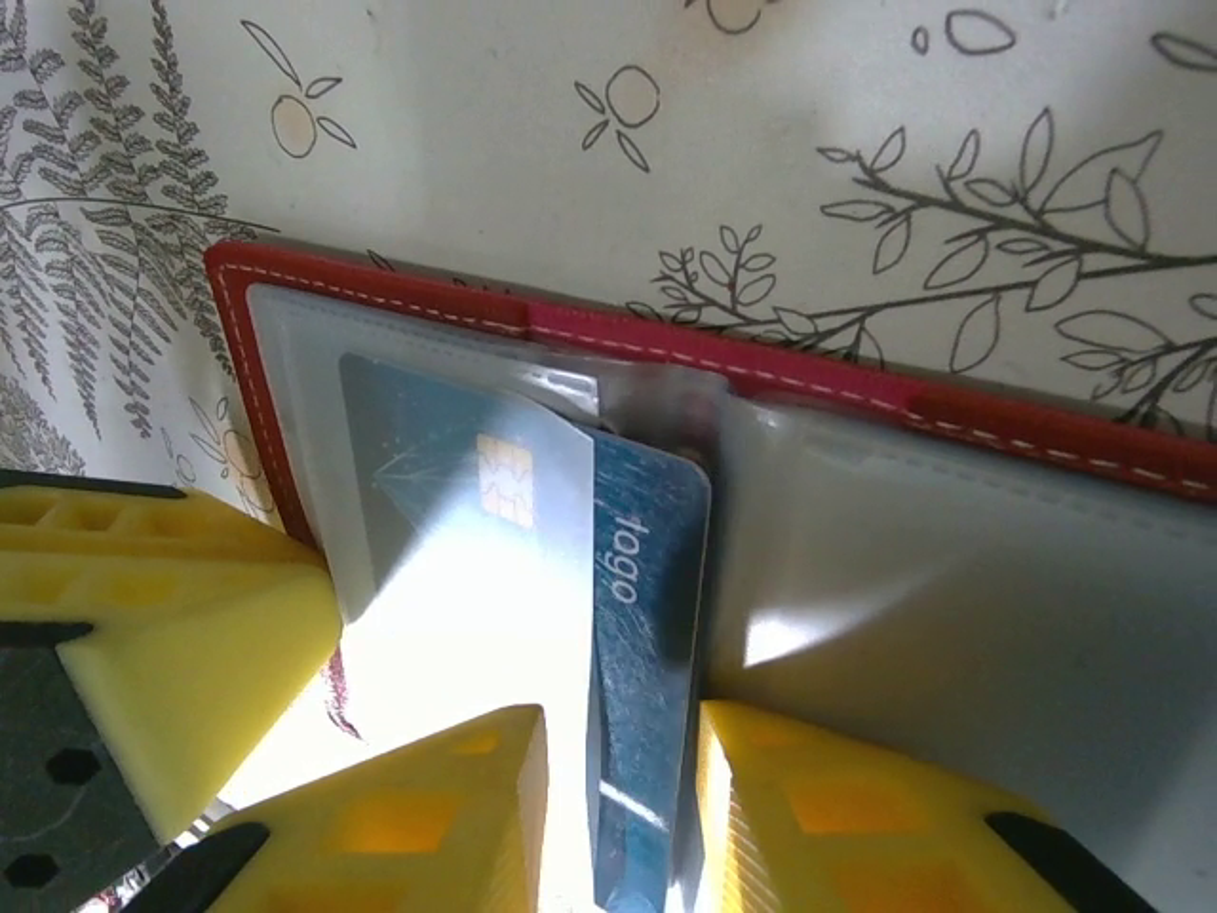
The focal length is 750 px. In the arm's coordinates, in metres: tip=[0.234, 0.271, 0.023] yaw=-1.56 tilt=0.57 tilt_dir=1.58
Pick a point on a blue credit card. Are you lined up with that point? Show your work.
Blue credit card: at (647, 571)
Where the gripper would land: (644, 712)
Gap right in the image: about 0.001 m
Gap up in the image: about 0.022 m
Image right, in the arm's axes = (cos(yaw), sin(yaw)) = (cos(-1.56), sin(-1.56)) = (0.011, -1.000)
Image up, in the arm's axes = (-sin(yaw), cos(yaw)) = (1.000, 0.011)
Move = gap right * image right + gap up * image up = 0.001 * (0.011, -1.000) + 0.022 * (1.000, 0.011) = (0.022, -0.001) m
Target = tip + move = (0.234, 0.271) + (0.022, -0.001) = (0.256, 0.270) m
Distance to move = sqrt(0.022^2 + (-0.001)^2) = 0.022 m
Lined up (within 0.02 m)? 0.022 >= 0.02, so no
